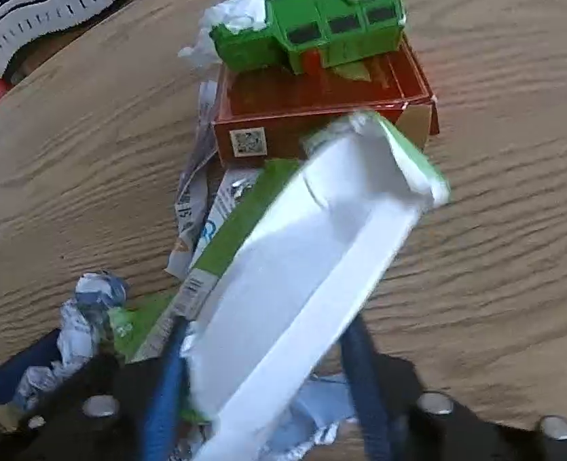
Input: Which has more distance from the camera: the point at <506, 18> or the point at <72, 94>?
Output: That would be the point at <72, 94>.
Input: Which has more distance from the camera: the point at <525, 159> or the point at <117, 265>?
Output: That would be the point at <117, 265>.
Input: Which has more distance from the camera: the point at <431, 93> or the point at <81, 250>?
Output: That would be the point at <81, 250>.
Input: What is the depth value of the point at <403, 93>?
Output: Maybe 15.7 cm.
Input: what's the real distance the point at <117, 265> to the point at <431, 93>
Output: 18.3 cm or so.
